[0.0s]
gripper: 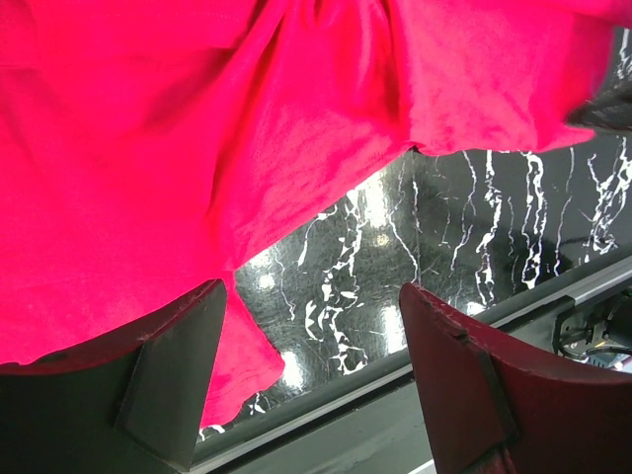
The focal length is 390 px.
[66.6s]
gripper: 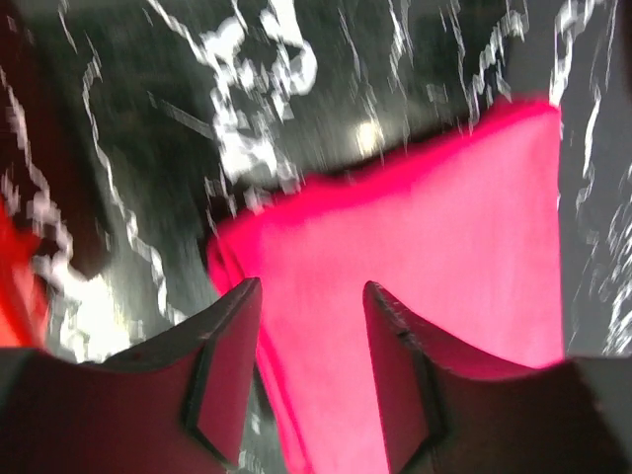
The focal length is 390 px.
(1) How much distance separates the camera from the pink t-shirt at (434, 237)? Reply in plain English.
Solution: The distance between the lens and the pink t-shirt at (434, 237) is 22.1cm.
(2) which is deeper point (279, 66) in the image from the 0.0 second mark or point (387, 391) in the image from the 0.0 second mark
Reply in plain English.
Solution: From the camera's viewpoint, the farther of point (279, 66) in the image from the 0.0 second mark and point (387, 391) in the image from the 0.0 second mark is point (387, 391) in the image from the 0.0 second mark.
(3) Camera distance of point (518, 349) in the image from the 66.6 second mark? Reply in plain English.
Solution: Point (518, 349) in the image from the 66.6 second mark sits 28.1cm from the camera.
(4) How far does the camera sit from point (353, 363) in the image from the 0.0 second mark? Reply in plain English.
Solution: Point (353, 363) in the image from the 0.0 second mark is at a depth of 33.2cm.
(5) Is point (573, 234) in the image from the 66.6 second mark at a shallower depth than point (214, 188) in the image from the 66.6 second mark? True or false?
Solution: False
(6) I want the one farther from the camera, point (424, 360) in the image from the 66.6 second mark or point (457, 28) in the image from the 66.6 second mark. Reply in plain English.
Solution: Seen from the camera, of point (424, 360) in the image from the 66.6 second mark and point (457, 28) in the image from the 66.6 second mark the further one is point (457, 28) in the image from the 66.6 second mark.
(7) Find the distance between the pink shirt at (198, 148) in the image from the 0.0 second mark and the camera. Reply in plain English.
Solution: The range from the camera to the pink shirt at (198, 148) in the image from the 0.0 second mark is 21.4cm.
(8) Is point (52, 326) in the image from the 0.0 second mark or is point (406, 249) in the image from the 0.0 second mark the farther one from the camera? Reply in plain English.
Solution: Of point (52, 326) in the image from the 0.0 second mark and point (406, 249) in the image from the 0.0 second mark, the one sitting further away is point (406, 249) in the image from the 0.0 second mark.
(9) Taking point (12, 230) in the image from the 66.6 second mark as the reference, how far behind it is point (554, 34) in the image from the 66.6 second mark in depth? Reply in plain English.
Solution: The depth of point (554, 34) in the image from the 66.6 second mark minus the depth of point (12, 230) in the image from the 66.6 second mark comes out to 8.3cm.
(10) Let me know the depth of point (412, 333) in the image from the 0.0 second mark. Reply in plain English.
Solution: From the look of it, point (412, 333) in the image from the 0.0 second mark is 13.6cm from the camera.
